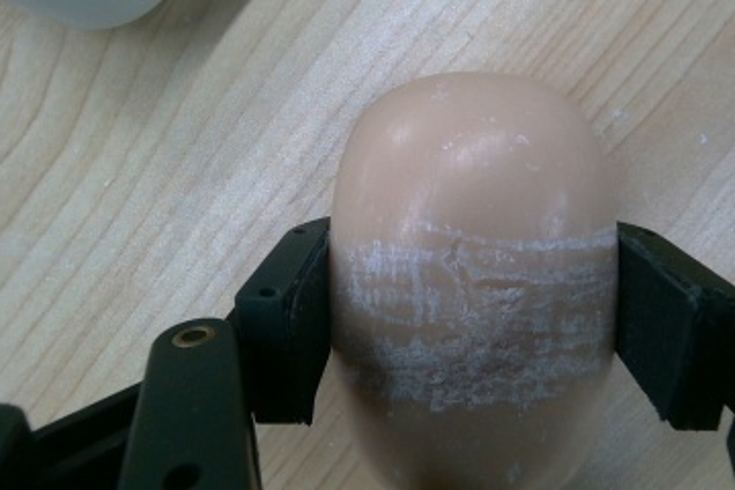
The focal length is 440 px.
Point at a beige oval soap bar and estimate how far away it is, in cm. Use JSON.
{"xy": [474, 239], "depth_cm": 6.6}
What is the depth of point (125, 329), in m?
0.111
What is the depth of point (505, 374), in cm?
6.9
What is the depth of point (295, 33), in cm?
9.7
